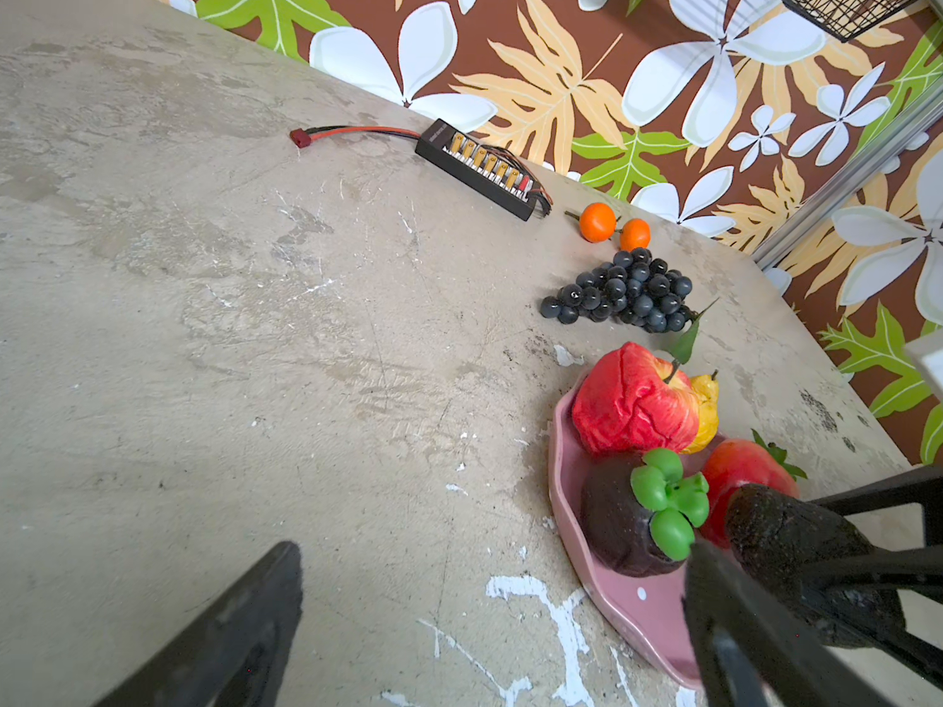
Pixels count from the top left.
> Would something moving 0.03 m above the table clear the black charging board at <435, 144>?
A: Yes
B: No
A
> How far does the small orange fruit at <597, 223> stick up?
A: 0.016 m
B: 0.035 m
B
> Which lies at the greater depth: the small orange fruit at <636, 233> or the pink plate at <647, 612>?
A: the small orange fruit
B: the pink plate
A
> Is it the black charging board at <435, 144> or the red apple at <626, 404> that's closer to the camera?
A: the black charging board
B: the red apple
B
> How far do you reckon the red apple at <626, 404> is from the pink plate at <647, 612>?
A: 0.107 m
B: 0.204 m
A
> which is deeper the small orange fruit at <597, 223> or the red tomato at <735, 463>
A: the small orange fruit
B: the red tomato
A
